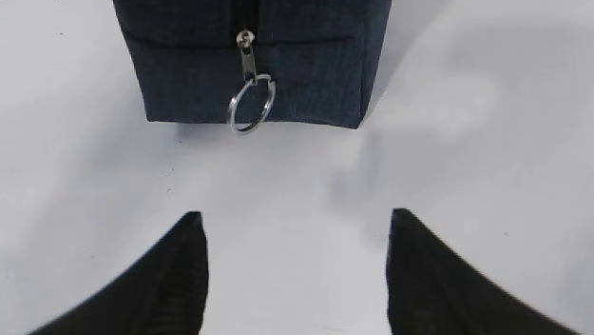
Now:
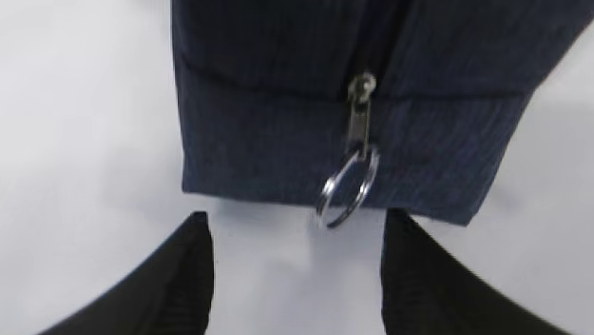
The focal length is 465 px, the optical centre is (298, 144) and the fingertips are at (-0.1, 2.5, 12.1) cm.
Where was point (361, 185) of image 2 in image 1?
[265, 103]
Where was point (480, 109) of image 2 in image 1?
[327, 49]
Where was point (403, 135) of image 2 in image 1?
[283, 68]
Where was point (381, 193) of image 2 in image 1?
[287, 109]
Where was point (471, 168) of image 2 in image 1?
[340, 87]
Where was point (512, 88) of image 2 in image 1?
[343, 34]
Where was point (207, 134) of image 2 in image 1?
[155, 79]
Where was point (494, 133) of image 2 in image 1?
[344, 63]
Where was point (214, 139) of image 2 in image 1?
[160, 82]
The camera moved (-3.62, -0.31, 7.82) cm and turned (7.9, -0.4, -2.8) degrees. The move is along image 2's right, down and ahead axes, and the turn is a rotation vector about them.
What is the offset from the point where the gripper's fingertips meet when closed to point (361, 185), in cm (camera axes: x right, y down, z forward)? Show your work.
In image 1: (265, 103)
Lens distortion: small
Without the rotation = (265, 103) rotated by (-7.9, 0.4, 2.8) degrees = (269, 166)
Shift in x = 269 − 361 = -92 px
Pixels from centre = 269 − 298 = -29 px
Depth = (focal length × move right − pixels from centre × move ahead) / shift = (465 × (-3.62) − (-29) × 7.82) / (-92) = (-1683.3 − (-226.78)) / (-92) = -1456.52 / (-92) = 15.8 cm
Right of the camera = (x − centre x) × depth / focal length = (361 − 298) × 15.8 / 465 = 2.1 cm
Down from the camera = (y − centre y) × depth / focal length = (185 − 144) × 15.8 / 465 = 1.4 cm
From the fingertips = (right, down, depth) − fingertips = (2.1, 1.4, 15.8) − (-0.1, 2.5, 12.1) = (2.2, -1.1, 3.7) cm
Would closing now pinch that exact spot? no
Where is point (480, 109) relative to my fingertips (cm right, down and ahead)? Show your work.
In image 1: (327, 49)
Lens distortion: small
Without the rotation = (327, 49) rotated by (-7.9, 0.4, 2.8) degrees = (333, 116)
Shift in x = 333 − 480 = -147 px
Pixels from centre = 333 − 298 = 35 px
Depth = (focal length × move right − pixels from centre × move ahead) / shift = (465 × (-3.62) − 35 × 7.82) / (-147) = (-1683.3 − 273.7) / (-147) = -1957 / (-147) = 13.3 cm
Right of the camera = (x − centre x) × depth / focal length = (480 − 298) × 13.3 / 465 = 5.2 cm
Down from the camera = (y − centre y) × depth / focal length = (109 − 144) × 13.3 / 465 = -1.0 cm
From the fingertips = (right, down, depth) − fingertips = (5.2, -1.0, 13.3) − (-0.1, 2.5, 12.1) = (5.3, -3.5, 1.2) cm
Would closing now pinch that exact spot? no
